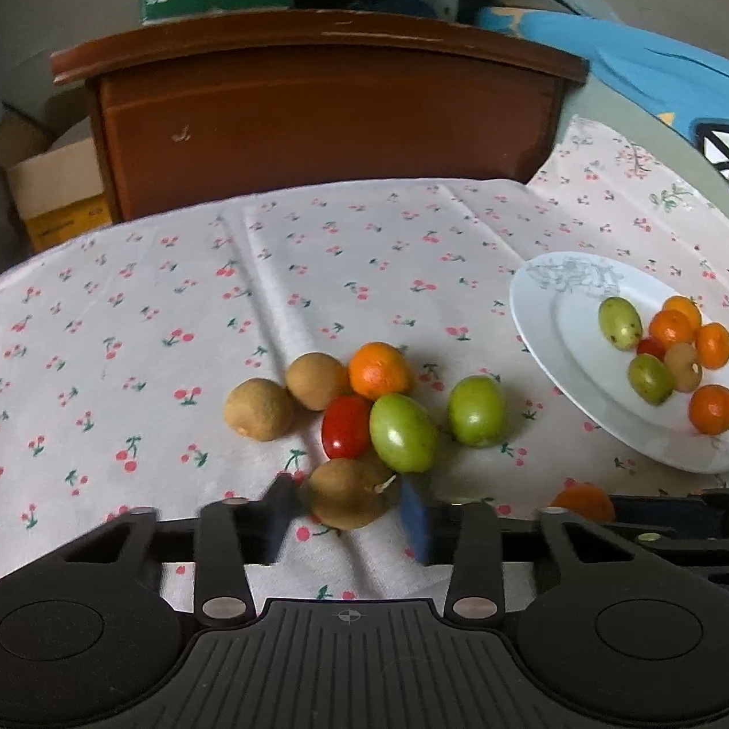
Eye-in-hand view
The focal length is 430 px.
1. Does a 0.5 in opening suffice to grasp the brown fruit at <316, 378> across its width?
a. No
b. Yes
a
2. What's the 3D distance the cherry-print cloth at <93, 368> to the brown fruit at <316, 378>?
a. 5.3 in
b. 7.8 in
a
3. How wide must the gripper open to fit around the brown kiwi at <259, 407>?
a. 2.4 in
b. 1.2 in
b
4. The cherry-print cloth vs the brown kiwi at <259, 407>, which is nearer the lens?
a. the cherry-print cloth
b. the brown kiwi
b
